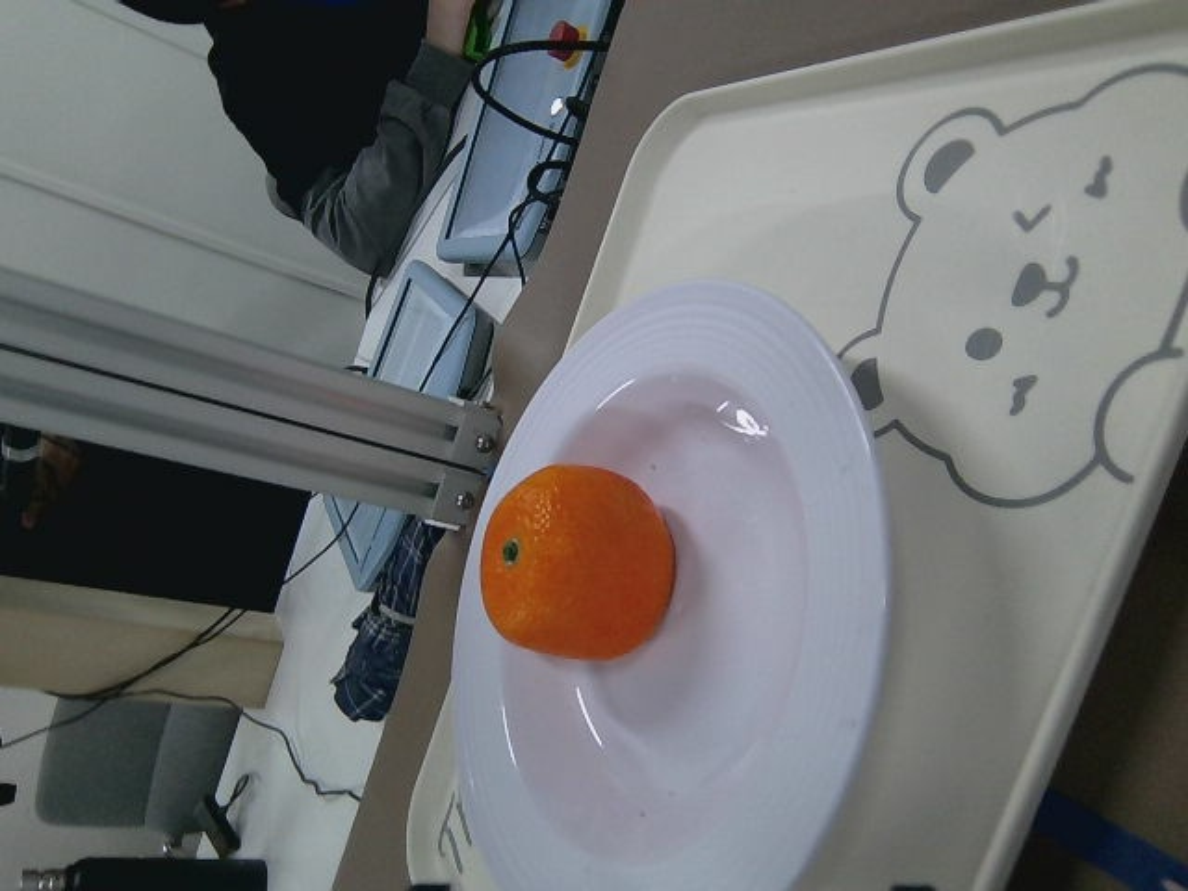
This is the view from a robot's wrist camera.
1. What's the orange's width?
approx. 7.0cm
2. How far does the orange lie from the point of view of this shot?
approx. 28.9cm
3. The plate is how far from the camera?
approx. 28.4cm
